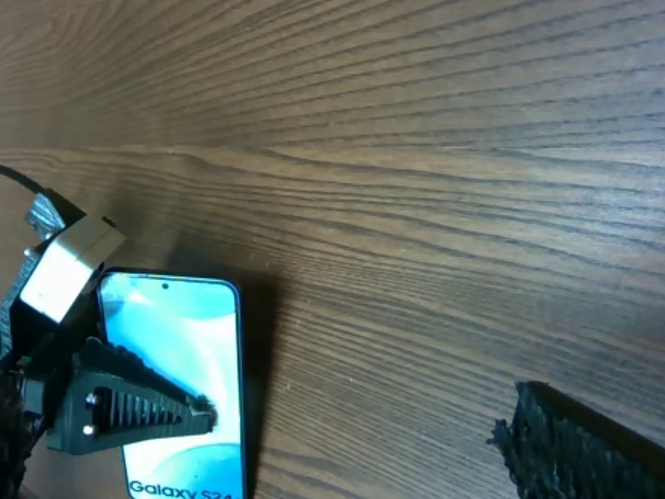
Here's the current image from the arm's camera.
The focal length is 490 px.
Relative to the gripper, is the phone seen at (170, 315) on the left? Yes.
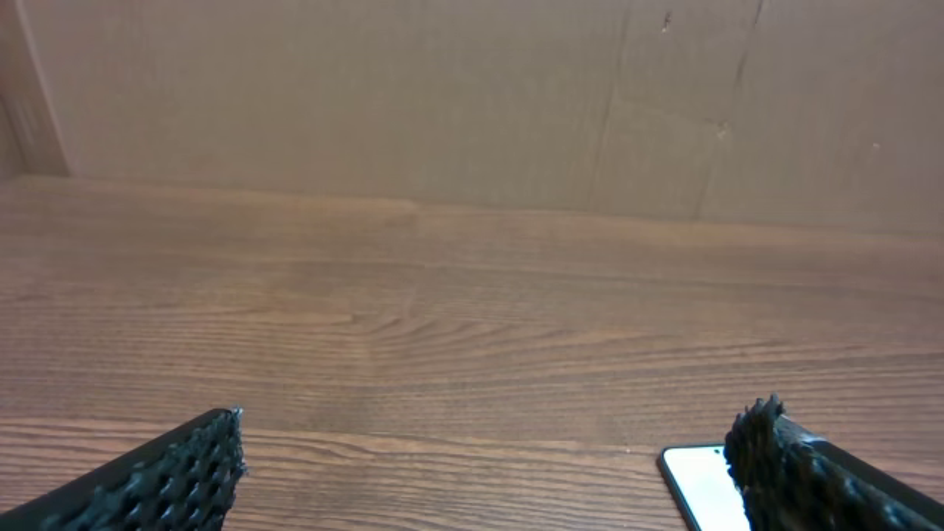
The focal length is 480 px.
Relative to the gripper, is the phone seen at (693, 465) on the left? No.
